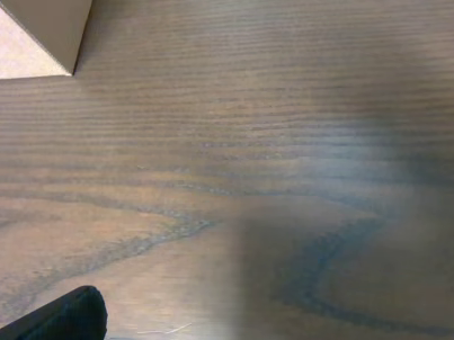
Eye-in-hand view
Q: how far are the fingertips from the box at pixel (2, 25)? approximately 21.4 centimetres
